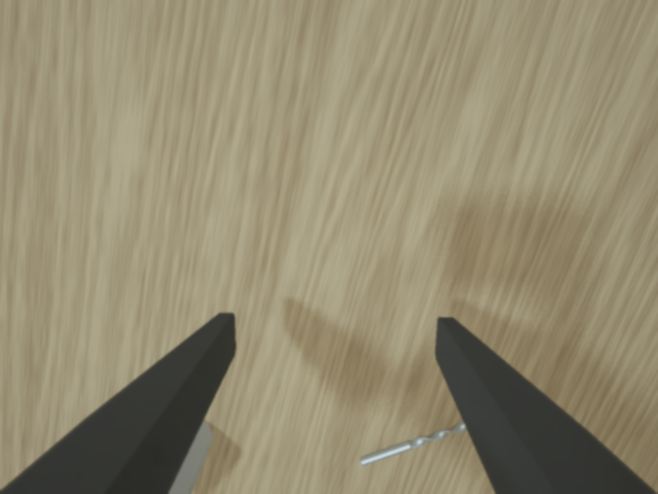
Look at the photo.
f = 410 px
How far back from the lens is the point at 71,99?
A. 0.16 m
B. 0.31 m
A
Depth to the point at 270,156, please.
A. 0.08 m
B. 0.04 m
C. 0.16 m
C
What is the direct line distance between the point at 112,186 and the point at 71,99?
A. 0.02 m
B. 0.04 m
B
Along the viewing direction, how far away is the point at 112,186?
A. 0.35 m
B. 0.17 m
B
Compute the depth of the point at 226,262 in camera coordinates.
A. 0.09 m
B. 0.17 m
B
Tell me how far into the scene the point at 37,75 sits, measured from the camera.
A. 0.16 m
B. 0.27 m
A
Is the point at 457,130 at less than 0.12 m from the camera?
A. No
B. Yes
A
What depth does the camera see the point at 597,75 at?
A. 0.44 m
B. 0.09 m
C. 0.15 m
D. 0.26 m
C
